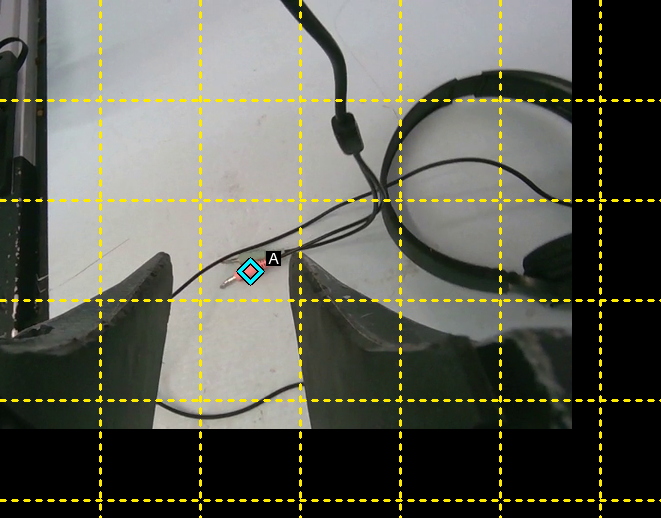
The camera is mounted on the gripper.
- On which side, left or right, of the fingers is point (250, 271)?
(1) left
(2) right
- (2) right
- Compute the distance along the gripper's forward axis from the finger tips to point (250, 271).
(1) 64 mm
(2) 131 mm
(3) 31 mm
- (1) 64 mm
